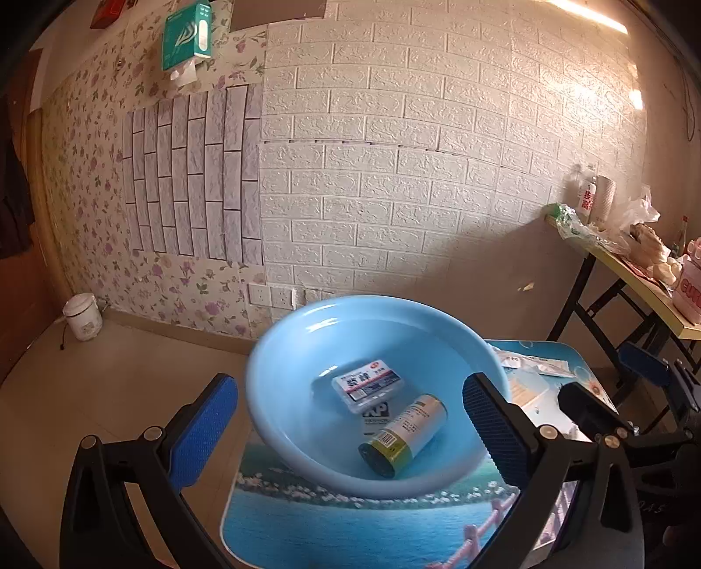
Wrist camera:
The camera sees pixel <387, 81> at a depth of 0.531 meters.
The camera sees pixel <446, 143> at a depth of 0.606 meters.
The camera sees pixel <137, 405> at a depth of 0.806 meters.
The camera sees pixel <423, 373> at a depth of 0.331 meters.
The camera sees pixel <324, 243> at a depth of 0.802 meters.
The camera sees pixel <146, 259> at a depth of 0.903 meters.
